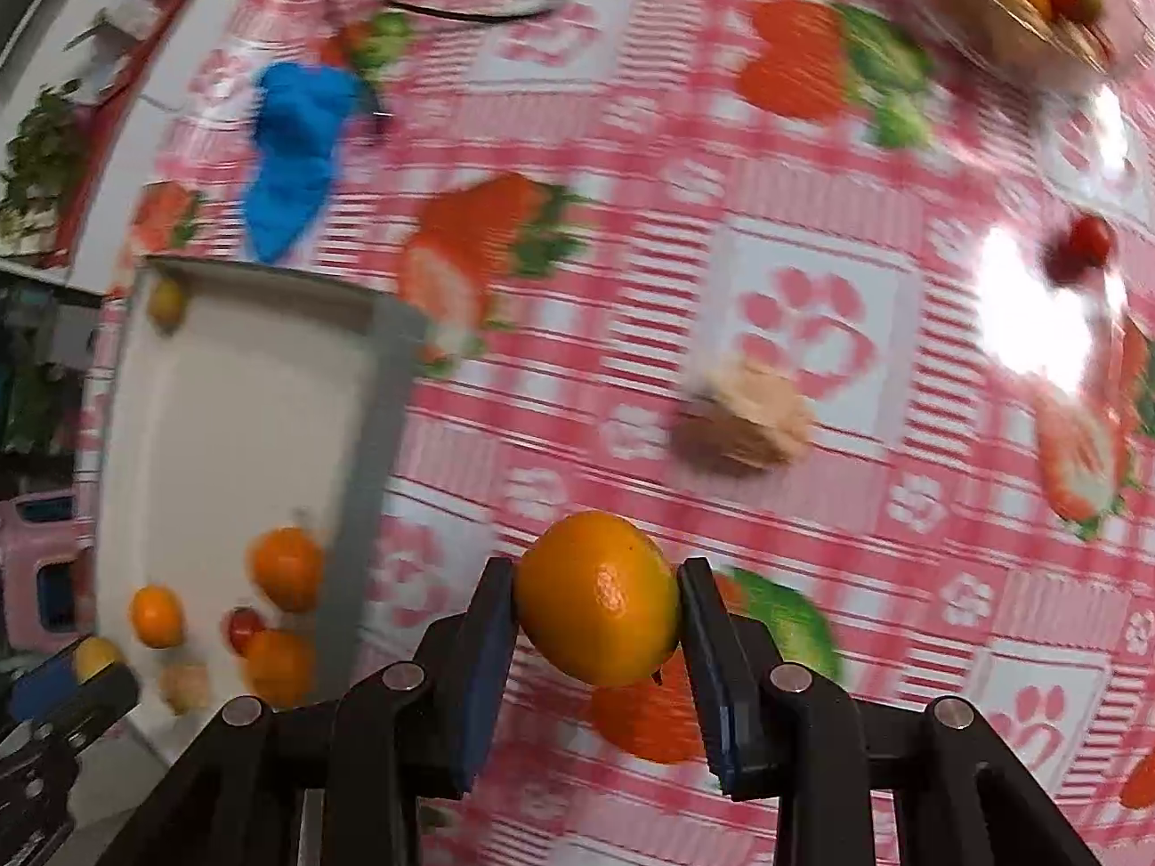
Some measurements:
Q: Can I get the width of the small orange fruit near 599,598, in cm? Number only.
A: 4
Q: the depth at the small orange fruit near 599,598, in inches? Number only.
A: 4
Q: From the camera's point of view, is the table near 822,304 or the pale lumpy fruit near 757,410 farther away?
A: table
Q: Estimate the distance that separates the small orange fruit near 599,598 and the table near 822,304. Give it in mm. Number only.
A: 125
